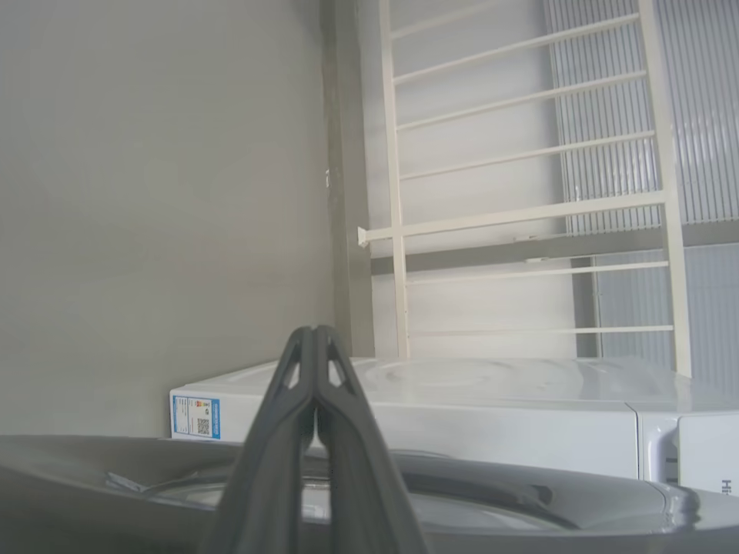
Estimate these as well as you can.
Give the range difference of the spot at (98,372) relative to the spot at (27,212).
A: 1.7 centimetres B: 3.6 centimetres C: 7.6 centimetres
Answer: C
Give the range difference of the spot at (339,227) relative to the spot at (655,445).
A: 162.1 centimetres B: 40.2 centimetres C: 80.7 centimetres D: 325.8 centimetres
Answer: C
Give the range difference of the spot at (366,71) relative to the spot at (135,355).
A: 243.0 centimetres B: 134.9 centimetres C: 74.9 centimetres D: 41.6 centimetres
Answer: C
Give the 3D distance separating the spot at (339,227) and the spot at (655,445).
A: 62.2 centimetres B: 41.0 centimetres C: 27.0 centimetres D: 94.5 centimetres
Answer: D
I'd like the distance from the camera to the spot at (85,137).
A: 49.6 centimetres B: 28.1 centimetres
Answer: A
